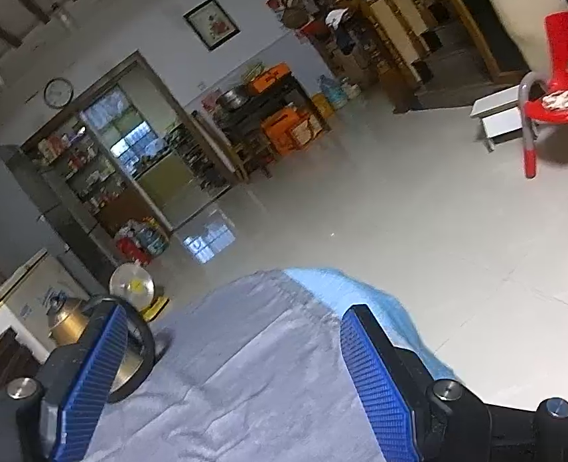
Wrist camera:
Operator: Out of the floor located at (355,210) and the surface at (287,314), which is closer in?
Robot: The surface at (287,314).
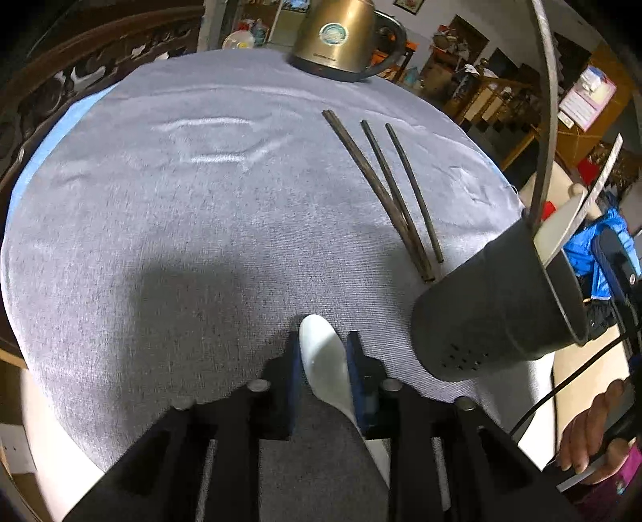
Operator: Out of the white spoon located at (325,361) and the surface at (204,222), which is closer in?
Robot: The white spoon located at (325,361).
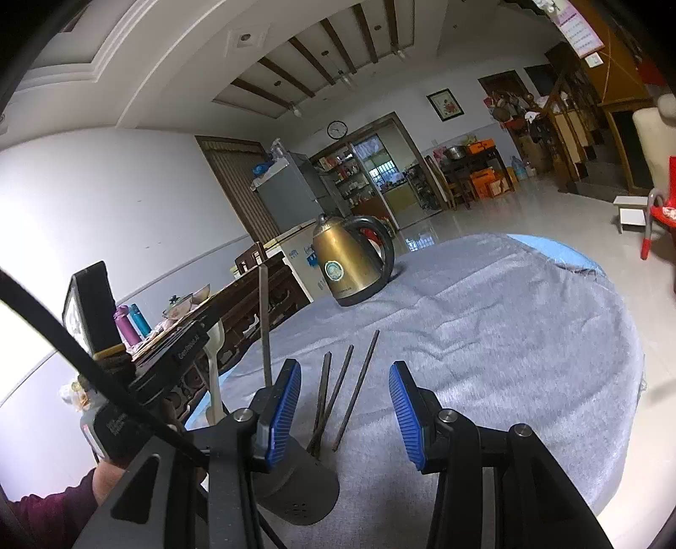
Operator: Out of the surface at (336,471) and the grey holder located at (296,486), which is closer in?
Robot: The grey holder located at (296,486).
